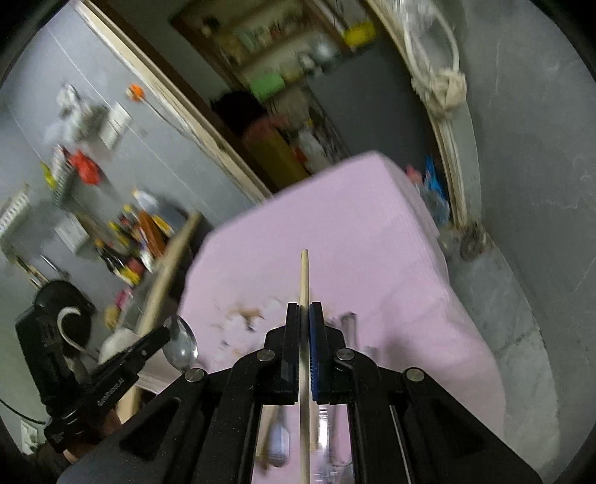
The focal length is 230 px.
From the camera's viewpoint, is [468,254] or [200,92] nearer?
[468,254]

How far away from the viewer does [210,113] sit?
664 mm

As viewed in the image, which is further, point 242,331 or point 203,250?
point 203,250

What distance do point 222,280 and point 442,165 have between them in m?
0.95

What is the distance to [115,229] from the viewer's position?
796mm

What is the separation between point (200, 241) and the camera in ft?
2.95

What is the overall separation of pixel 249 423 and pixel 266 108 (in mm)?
2009

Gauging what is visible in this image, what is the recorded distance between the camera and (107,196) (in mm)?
735

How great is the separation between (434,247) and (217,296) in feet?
1.11

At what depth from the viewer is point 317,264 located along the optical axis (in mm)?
295

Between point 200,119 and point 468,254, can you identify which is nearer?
point 200,119

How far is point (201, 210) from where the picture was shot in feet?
2.72

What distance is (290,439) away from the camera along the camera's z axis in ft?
0.53

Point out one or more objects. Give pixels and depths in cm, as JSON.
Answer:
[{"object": "wooden chopstick", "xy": [304, 276], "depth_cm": 14.3}]

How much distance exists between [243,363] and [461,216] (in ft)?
3.61

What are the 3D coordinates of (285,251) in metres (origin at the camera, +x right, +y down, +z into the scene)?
(-0.022, 0.001, 0.346)

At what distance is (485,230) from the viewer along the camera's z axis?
805mm

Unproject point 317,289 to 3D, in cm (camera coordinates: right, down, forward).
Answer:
(2.1, 4.6, 27.0)
